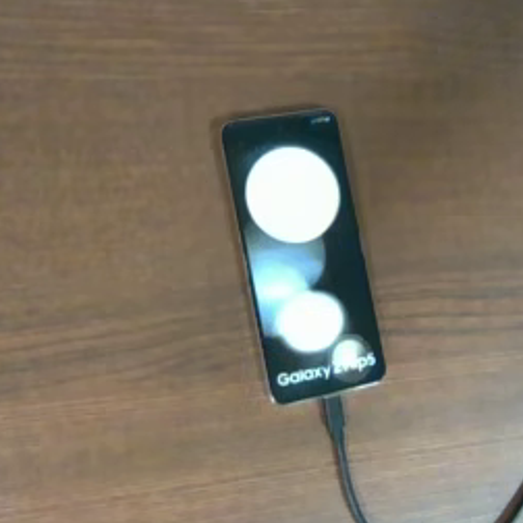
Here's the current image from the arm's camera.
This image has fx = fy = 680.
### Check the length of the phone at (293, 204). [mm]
About 167 millimeters

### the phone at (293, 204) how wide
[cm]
About 7.0 centimeters

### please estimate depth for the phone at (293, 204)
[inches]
About 15.6 inches

